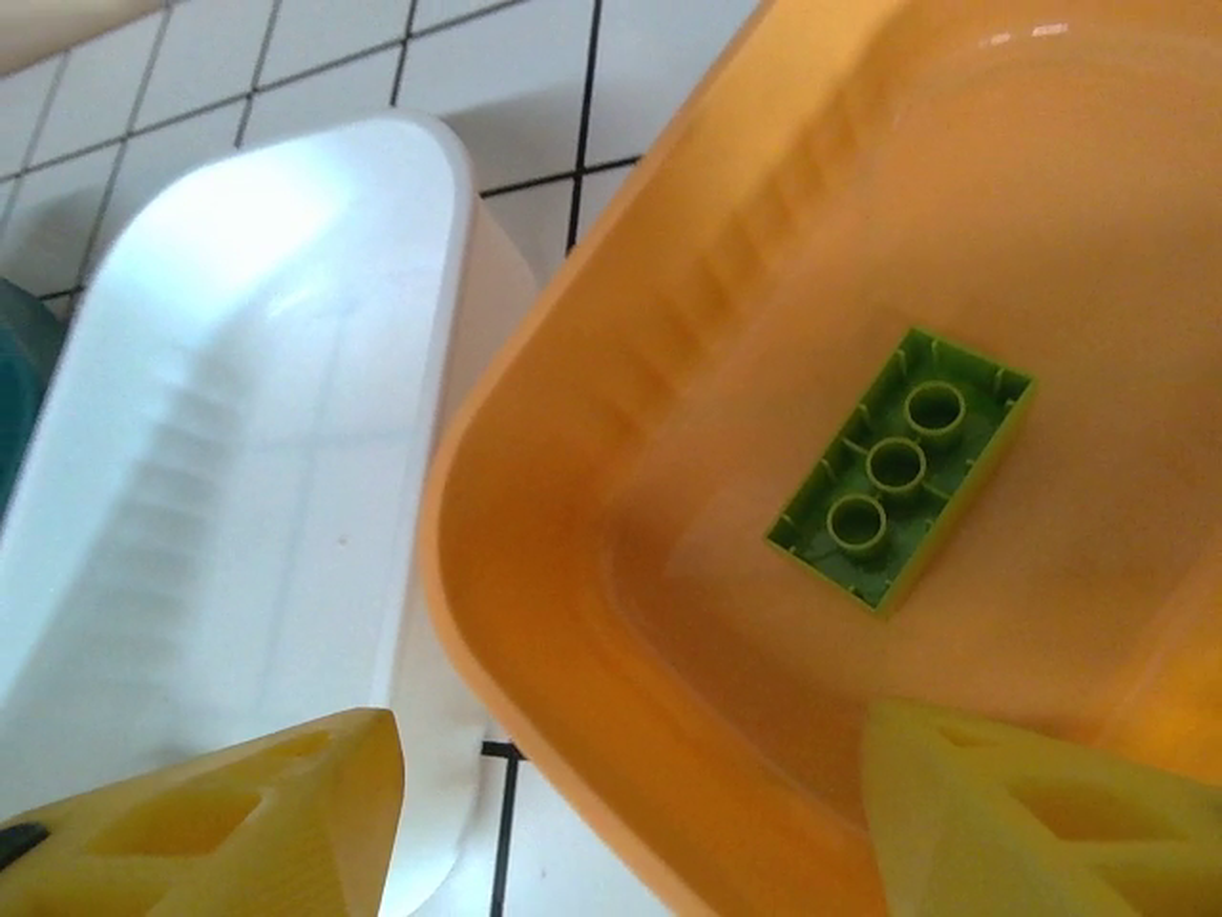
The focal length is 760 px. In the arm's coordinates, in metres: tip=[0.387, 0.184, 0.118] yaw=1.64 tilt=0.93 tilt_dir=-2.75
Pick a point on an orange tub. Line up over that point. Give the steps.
Orange tub: at (554, 631)
Where the gripper would land: (796, 761)
Gap right in the picture ≈ -0.052 m
Gap up in the picture ≈ 0.032 m
Picture right, in the arm's axes = (cos(yaw), sin(yaw)) = (cos(1.64), sin(1.64)) = (-0.069, 0.998)
Picture up, in the arm's axes = (-sin(yaw), cos(yaw)) = (-0.998, -0.069)
Move = gap right * picture right + gap up * picture up = -0.052 * (-0.069, 0.998) + 0.032 * (-0.998, -0.069) = (-0.028, -0.054) m
Goal = tip + move = (0.387, 0.184) + (-0.028, -0.054) = (0.359, 0.130) m
Distance to move = sqrt((-0.028)^2 + (-0.054)^2) = 0.061 m
Lined up already (within 0.02 m)? 0.061 >= 0.02, so no
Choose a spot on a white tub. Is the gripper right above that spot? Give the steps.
White tub: at (249, 440)
Where the gripper would land: (796, 761)
Gap right in the picture ≈ -0.200 m
Gap up in the picture ≈ 0.124 m
Picture right, in the arm's axes = (cos(yaw), sin(yaw)) = (cos(1.64), sin(1.64)) = (-0.069, 0.998)
Picture up, in the arm's axes = (-sin(yaw), cos(yaw)) = (-0.998, -0.069)
Move = gap right * picture right + gap up * picture up = -0.200 * (-0.069, 0.998) + 0.124 * (-0.998, -0.069) = (-0.110, -0.208) m
Goal = tip + move = (0.387, 0.184) + (-0.110, -0.208) = (0.277, -0.024) m
Distance to move = sqrt((-0.110)^2 + (-0.208)^2) = 0.235 m
Lined up (within 0.02 m)? 0.235 >= 0.02, so no
